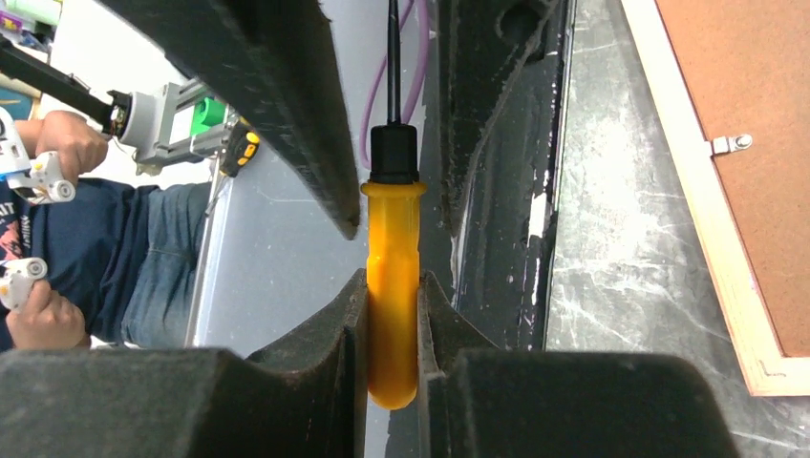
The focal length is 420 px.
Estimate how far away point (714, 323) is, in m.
0.212
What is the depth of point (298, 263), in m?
0.472
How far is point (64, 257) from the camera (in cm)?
82.1
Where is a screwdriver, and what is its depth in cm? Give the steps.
Pixel: (394, 190)
Edges: (368, 205), (418, 205)
Span in pixels = 418 - 368 = 50 px
True span ≈ 1.5 cm
Distance = focal length · true span / span in pixels = 420 · 1.5 / 50 = 12.6 cm
